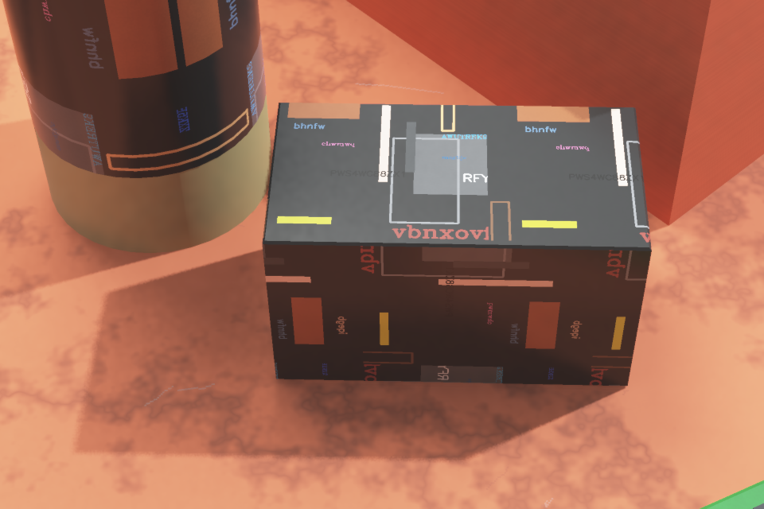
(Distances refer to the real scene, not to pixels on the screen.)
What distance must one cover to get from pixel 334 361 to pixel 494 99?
0.156m

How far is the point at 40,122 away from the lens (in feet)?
1.800

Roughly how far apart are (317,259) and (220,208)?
95 mm

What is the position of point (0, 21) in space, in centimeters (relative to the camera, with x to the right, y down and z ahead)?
(-16.7, -10.2, 66.7)

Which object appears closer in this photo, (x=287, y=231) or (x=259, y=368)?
(x=287, y=231)

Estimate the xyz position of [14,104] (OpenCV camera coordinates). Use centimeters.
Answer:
(-15.2, -6.2, 63.1)

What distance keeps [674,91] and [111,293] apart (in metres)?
0.216

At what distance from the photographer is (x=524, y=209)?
0.489 metres

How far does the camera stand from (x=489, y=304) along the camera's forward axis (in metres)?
0.500

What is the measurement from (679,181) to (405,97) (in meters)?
0.126

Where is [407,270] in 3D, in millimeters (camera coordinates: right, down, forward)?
(8, 5, 488)

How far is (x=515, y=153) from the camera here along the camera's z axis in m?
0.506

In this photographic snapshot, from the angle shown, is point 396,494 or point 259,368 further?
point 259,368

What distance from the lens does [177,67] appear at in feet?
1.683

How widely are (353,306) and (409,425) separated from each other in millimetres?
49

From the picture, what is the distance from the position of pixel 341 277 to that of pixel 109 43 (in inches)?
4.25

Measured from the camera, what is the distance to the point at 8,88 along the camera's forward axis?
63.8 centimetres

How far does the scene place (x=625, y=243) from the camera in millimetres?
479

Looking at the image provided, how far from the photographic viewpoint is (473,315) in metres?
0.504

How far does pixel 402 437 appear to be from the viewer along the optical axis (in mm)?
517
